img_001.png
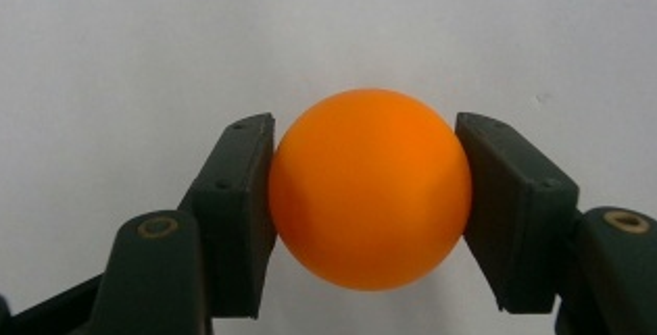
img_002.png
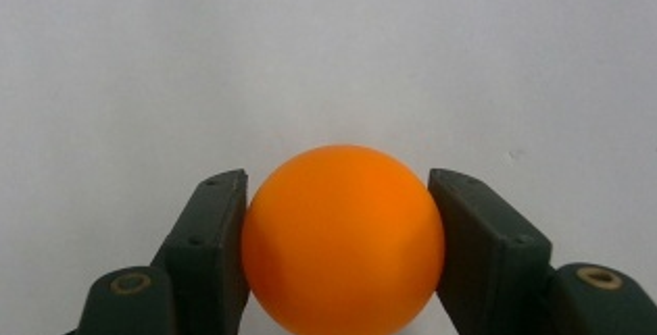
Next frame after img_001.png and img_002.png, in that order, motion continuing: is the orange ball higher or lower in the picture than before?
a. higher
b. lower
b.
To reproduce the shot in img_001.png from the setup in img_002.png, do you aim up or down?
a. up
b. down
b.
